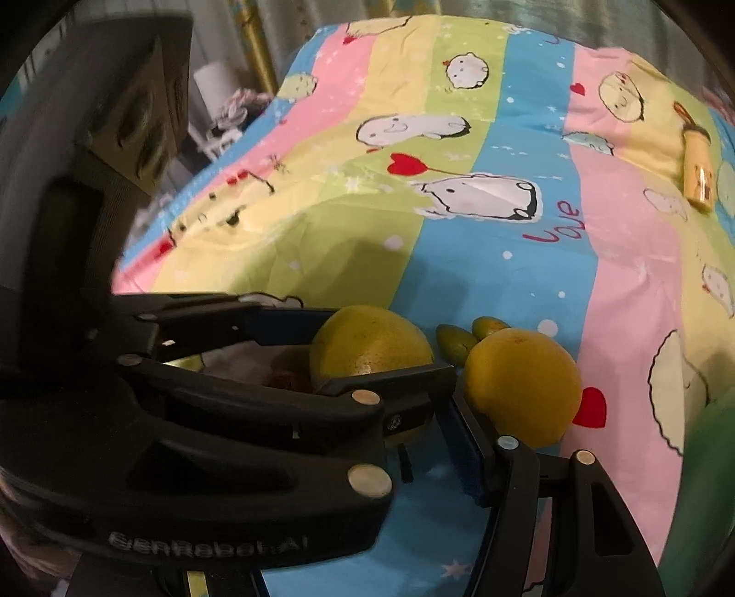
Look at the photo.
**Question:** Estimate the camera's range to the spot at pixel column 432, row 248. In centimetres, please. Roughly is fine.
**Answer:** 17 cm

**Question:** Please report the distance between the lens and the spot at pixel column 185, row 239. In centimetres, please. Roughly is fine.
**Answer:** 28 cm

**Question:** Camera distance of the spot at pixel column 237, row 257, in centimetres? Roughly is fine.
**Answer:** 23 cm

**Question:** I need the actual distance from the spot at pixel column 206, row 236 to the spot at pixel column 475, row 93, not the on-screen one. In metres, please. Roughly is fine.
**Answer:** 0.47 m

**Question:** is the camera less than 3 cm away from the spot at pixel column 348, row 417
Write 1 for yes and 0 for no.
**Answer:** 0

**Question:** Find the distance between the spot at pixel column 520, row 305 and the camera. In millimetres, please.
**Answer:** 151 mm

